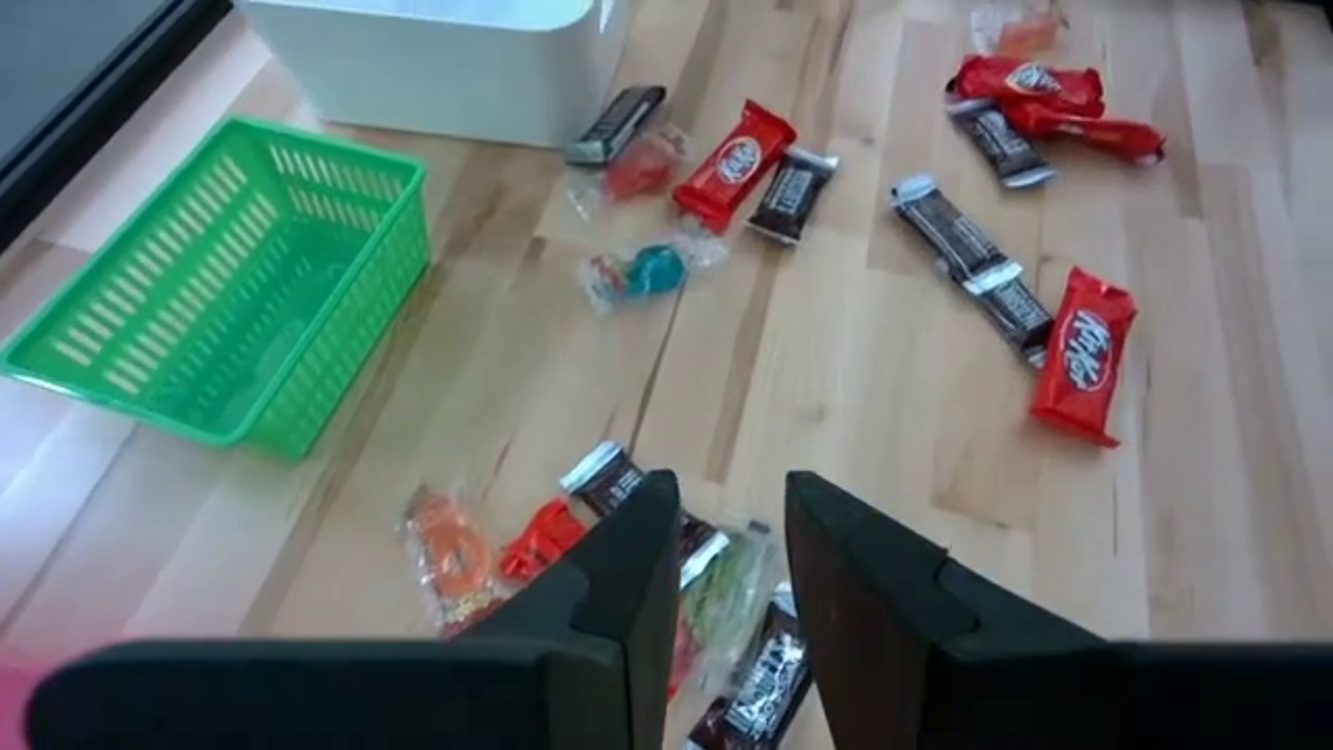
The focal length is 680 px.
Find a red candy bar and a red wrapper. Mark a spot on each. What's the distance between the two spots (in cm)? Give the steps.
Red candy bar: pixel (1002, 80), depth ≈ 40.0 cm
Red wrapper: pixel (1075, 384), depth ≈ 30.5 cm
Gap in the image plane ≈ 18.2 cm
Depth gap = 40.0 − 30.5 = 9.5 cm
Distance = √(gap in the image plane² + depth gap²) = √(18.2² + 9.5²) = 20.5 cm
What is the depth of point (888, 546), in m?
0.077
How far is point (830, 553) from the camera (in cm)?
8.2
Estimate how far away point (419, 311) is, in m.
0.339
